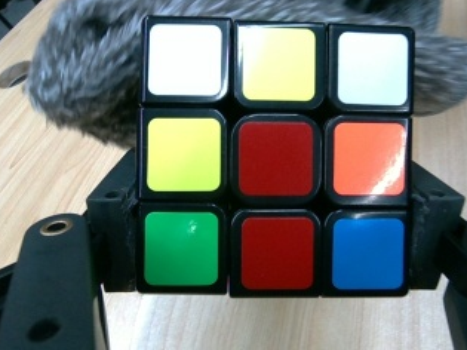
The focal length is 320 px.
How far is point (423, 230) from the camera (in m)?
0.076
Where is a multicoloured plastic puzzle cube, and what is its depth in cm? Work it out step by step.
Position in the image: (275, 116)
Edges: (272, 296), (277, 22)
Apparent size = √((277 − 272)² + (296 − 22)²) = 274 px
Physical size ≈ 6.3 cm
Distance from the camera = focal length × physical size / apparent size = 320 × 6.3 / 274 = 7.4 cm
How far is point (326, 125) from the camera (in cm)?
7.4
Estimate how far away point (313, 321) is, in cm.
17.5
